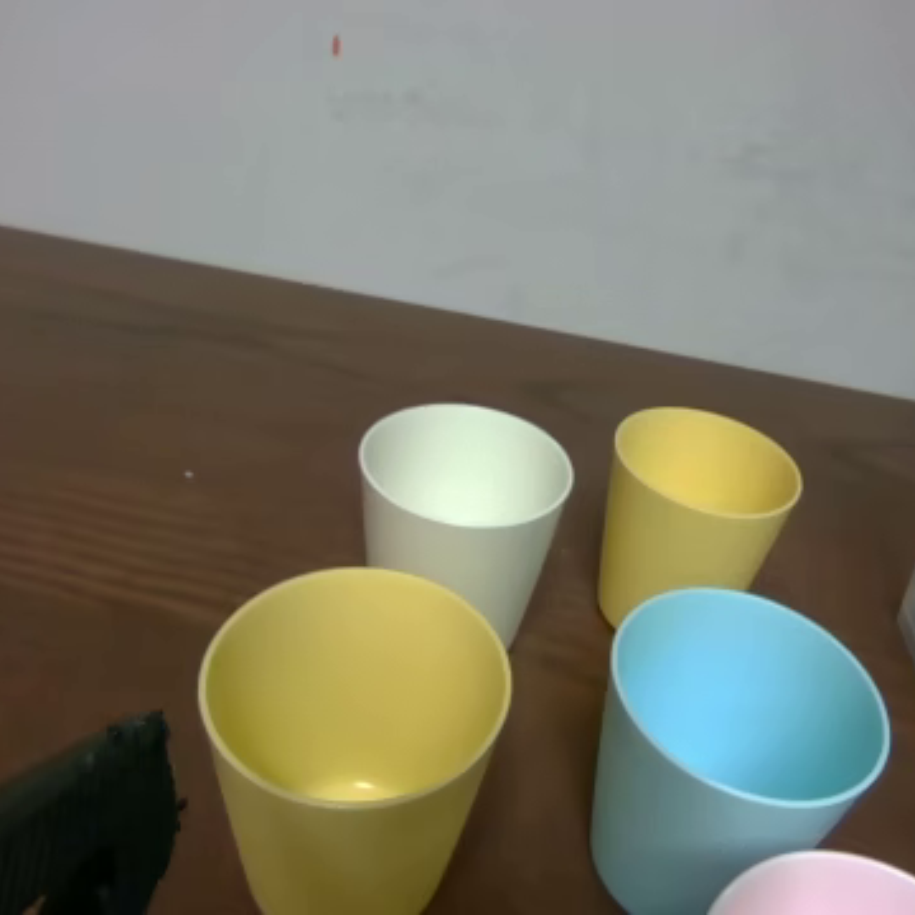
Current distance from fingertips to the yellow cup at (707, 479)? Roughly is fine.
11 inches.
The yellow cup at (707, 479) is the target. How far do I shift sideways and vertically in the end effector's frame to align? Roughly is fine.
Right: 3 inches, then down: 4 inches.
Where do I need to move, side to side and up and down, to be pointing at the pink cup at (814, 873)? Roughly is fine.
Right: 3 inches, then down: 4 inches.
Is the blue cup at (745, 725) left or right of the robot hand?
Right.
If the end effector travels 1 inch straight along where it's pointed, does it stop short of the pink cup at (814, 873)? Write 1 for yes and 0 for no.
1
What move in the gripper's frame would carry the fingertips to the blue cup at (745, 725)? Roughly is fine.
Right: 3 inches, then down: 5 inches, then forward: 5 inches.
